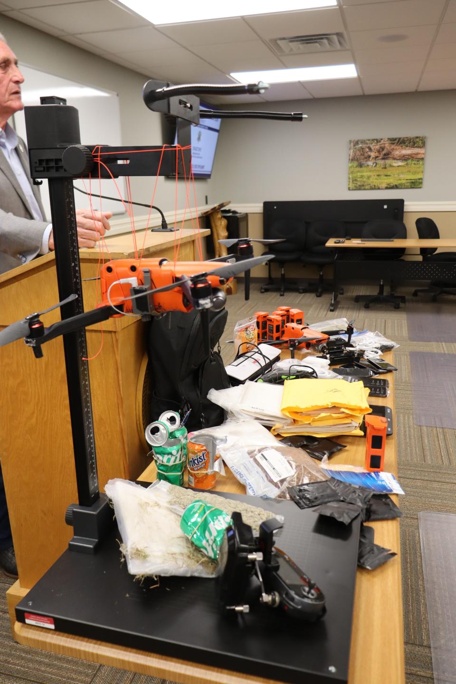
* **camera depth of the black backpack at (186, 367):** 2.16 m
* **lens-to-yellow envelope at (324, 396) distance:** 2.14 m
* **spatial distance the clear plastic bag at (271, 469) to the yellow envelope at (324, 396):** 0.37 m
